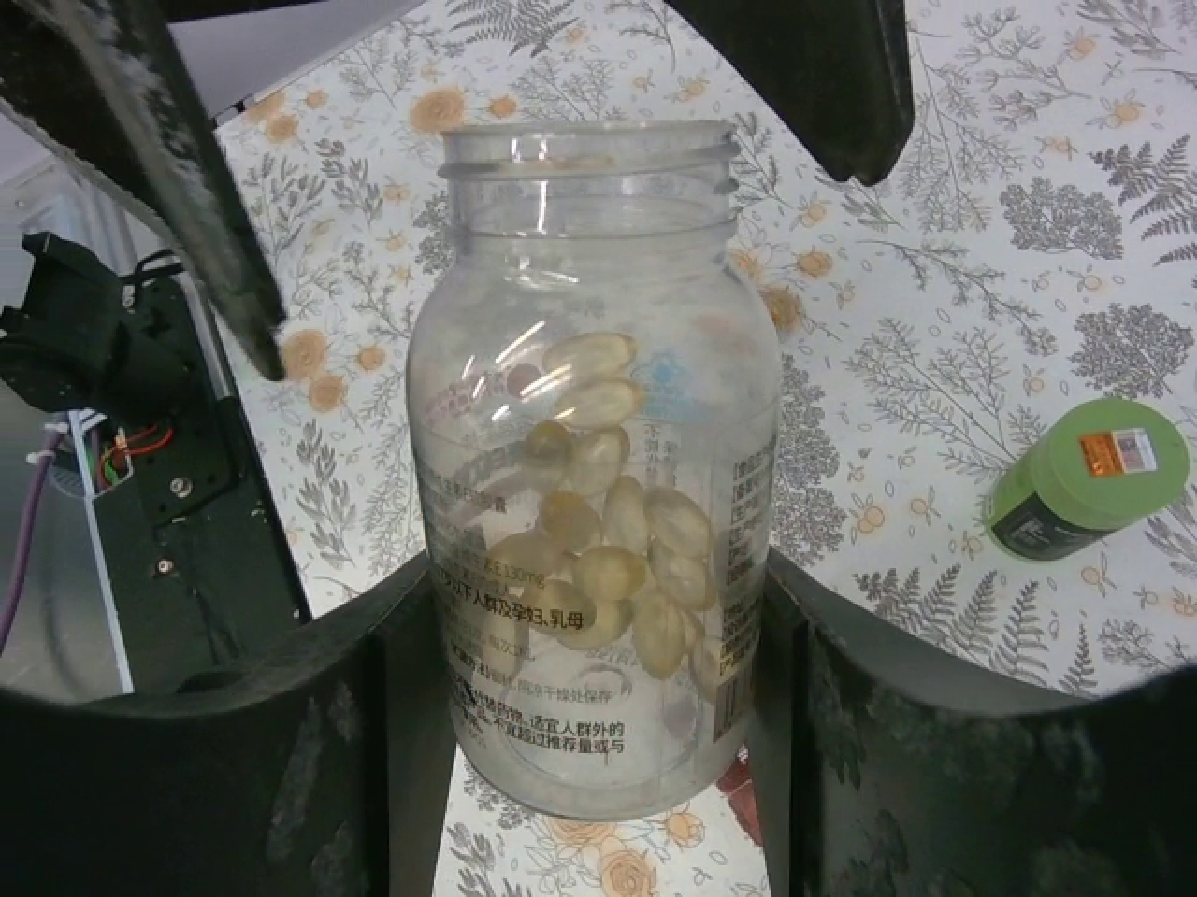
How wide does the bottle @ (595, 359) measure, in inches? Approximately 1.8 inches.
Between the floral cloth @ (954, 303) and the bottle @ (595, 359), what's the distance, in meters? Approximately 0.418 meters.
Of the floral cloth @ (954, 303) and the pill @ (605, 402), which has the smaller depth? The pill.
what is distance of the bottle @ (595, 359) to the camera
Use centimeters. Approximately 7.9 centimeters.
